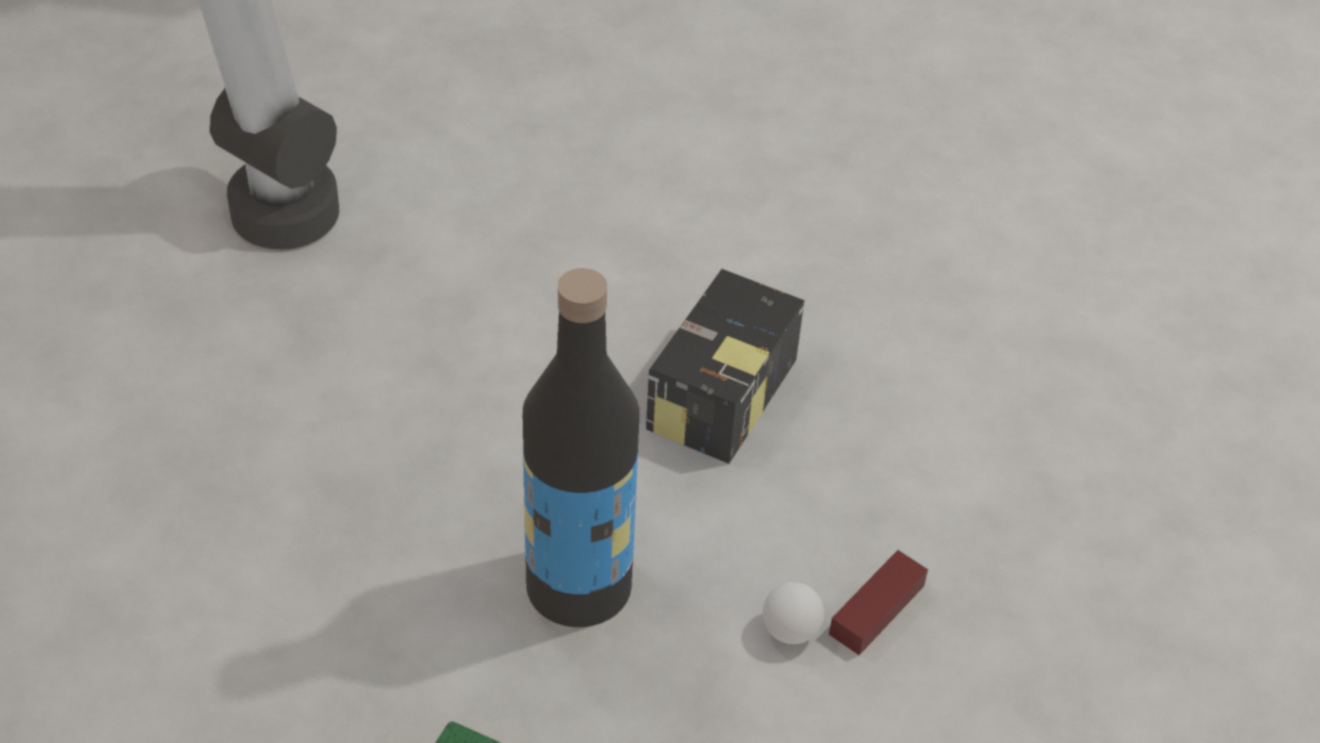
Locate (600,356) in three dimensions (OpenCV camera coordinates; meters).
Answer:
(-0.037, -0.009, 1.174)

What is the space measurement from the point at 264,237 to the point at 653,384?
0.37 meters

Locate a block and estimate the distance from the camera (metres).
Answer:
[878,602], 1.338 metres

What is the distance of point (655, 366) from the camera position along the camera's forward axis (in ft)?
4.65

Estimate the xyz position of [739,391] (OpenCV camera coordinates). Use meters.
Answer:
(0.059, 0.015, 1.403)

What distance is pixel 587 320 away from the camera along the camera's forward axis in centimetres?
114.4

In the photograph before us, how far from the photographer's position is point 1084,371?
60.04 inches

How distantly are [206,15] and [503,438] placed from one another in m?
0.39

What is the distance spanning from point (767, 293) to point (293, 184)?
395mm

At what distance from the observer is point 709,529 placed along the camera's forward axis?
1402 millimetres

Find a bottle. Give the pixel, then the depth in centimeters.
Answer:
[580, 467], 120.9 centimeters

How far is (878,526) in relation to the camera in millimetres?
1410

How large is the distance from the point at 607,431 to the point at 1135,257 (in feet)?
2.03

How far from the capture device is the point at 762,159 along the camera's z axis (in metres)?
1.69

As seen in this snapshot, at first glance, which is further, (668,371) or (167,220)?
(167,220)

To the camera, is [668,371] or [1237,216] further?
[1237,216]

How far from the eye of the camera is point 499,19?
71.16 inches

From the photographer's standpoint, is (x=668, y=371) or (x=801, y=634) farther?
(x=668, y=371)

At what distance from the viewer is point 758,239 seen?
1615mm
